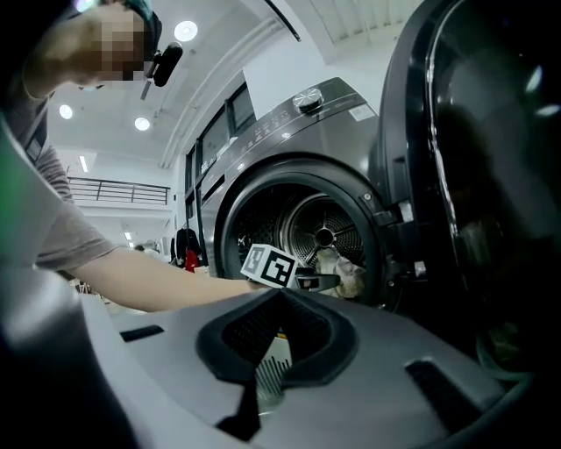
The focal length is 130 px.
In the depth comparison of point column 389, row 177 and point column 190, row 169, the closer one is point column 389, row 177.
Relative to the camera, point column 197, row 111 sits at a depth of 2.90 meters.
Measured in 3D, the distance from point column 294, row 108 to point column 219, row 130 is 3.89 meters.
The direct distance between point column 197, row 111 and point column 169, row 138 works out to 1.49 meters.
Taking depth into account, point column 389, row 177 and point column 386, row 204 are 0.03 meters apart.
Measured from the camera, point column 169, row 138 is 3.33 meters away.
